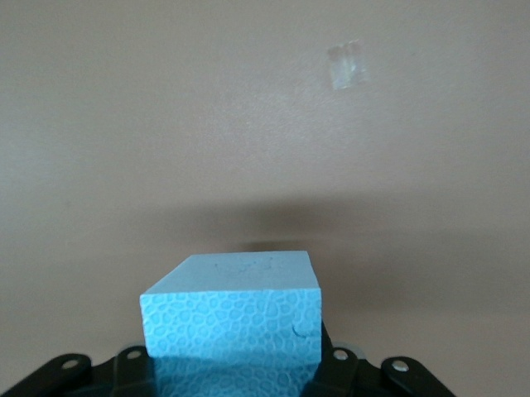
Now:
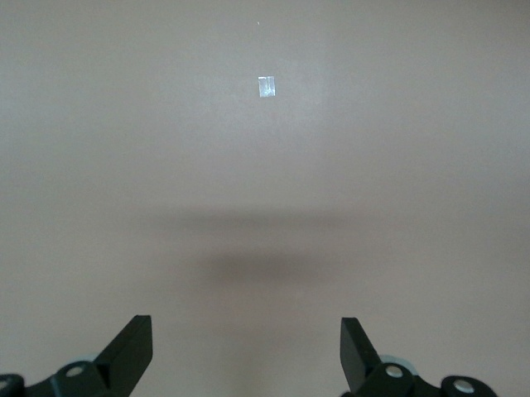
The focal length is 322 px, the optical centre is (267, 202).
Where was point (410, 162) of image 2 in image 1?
out of view
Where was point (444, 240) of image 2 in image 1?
out of view
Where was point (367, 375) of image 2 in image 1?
on the gripper
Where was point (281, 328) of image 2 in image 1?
out of view
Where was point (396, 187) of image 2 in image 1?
out of view
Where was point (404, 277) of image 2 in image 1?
out of view
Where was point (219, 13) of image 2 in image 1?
out of view
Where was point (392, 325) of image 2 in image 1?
out of view
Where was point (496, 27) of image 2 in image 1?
out of view
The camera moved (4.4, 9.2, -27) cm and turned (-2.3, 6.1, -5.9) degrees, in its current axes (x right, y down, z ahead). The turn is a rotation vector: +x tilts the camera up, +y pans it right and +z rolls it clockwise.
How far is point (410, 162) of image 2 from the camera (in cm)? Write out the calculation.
Same point in image 1: out of view, so can't triangulate
Depth by eye ≈ 51.8 cm
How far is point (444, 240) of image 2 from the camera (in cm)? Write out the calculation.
Same point in image 1: out of view, so can't triangulate
Depth by eye ≈ 54.3 cm
